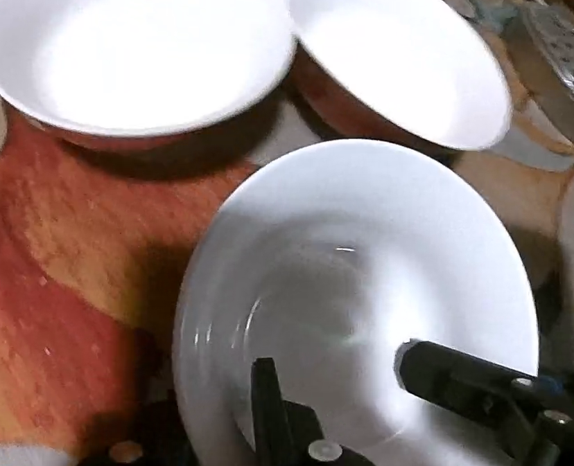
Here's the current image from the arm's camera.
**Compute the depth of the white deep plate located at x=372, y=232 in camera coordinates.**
Maybe 138 mm.

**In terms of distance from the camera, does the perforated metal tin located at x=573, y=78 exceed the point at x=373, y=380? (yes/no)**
Yes.

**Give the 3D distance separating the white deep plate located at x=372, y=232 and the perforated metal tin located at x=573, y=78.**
Estimated: 243 mm.

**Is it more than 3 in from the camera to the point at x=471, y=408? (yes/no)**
Yes.

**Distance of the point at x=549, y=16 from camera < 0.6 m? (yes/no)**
Yes.

